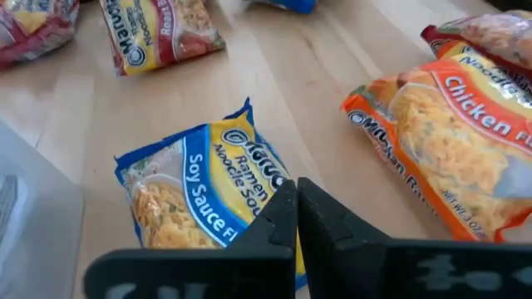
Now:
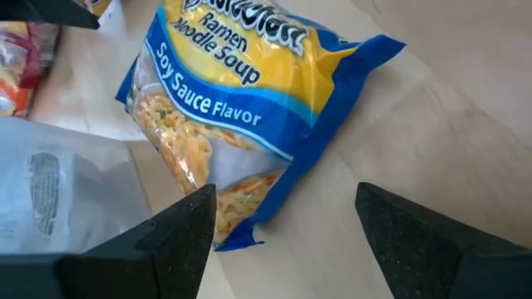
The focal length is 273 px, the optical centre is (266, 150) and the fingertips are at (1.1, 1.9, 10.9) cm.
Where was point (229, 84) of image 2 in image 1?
[245, 219]
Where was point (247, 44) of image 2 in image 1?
[267, 198]
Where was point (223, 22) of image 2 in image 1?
[252, 170]
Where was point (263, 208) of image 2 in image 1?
out of view
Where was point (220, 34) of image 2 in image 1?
[248, 177]
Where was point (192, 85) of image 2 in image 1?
[211, 201]
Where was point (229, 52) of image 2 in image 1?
[251, 195]
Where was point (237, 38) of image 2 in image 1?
[260, 188]
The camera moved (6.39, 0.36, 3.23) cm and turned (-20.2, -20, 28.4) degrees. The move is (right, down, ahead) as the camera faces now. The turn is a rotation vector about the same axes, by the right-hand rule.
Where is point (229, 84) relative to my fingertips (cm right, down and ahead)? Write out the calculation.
In image 1: (245, 219)
Lens distortion: small
Without the rotation = (245, 219) rotated by (20.2, 20, -28.4) degrees = (351, 103)
Disparity in x = 351 - 229 = 122 px
Pixels from centre = 351 - 266 = 85 px
Depth = (focal length * move right - pixels from centre * move ahead) / disparity = (273 * 6.39 - 85 * 3.23) / 122 = (1744.47 - 274.55) / 122 = 1469.92 / 122 = 12.0 cm
Right of the camera = (x - centre x) * depth / focal length = (229 - 266) * 12.0 / 273 = -1.6 cm
Down from the camera = (y - centre y) * depth / focal length = (84 - 150) * 12.0 / 273 = -2.9 cm
Offset = (right, down, depth) - fingertips = (-1.6, -2.9, 12.0) - (1.1, 1.9, 10.9) = (-2.7, -4.8, 1.1) cm
Would closing now pinch that exact spot? no
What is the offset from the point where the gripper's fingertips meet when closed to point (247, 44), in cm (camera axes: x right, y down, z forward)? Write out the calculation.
In image 1: (267, 198)
Lens distortion: small
Without the rotation = (267, 198) rotated by (20.2, 20, -28.4) degrees = (364, 72)
Disparity in x = 364 - 247 = 117 px
Pixels from centre = 364 - 266 = 98 px
Depth = (focal length * move right - pixels from centre * move ahead) / disparity = (273 * 6.39 - 98 * 3.23) / 117 = (1744.47 - 316.54) / 117 = 1427.93 / 117 = 12.2 cm
Right of the camera = (x - centre x) * depth / focal length = (247 - 266) * 12.2 / 273 = -0.8 cm
Down from the camera = (y - centre y) * depth / focal length = (44 - 150) * 12.2 / 273 = -4.7 cm
Offset = (right, down, depth) - fingertips = (-0.8, -4.7, 12.2) - (1.1, 1.9, 10.9) = (-1.9, -6.6, 1.3) cm
Would closing now pinch that exact spot? no
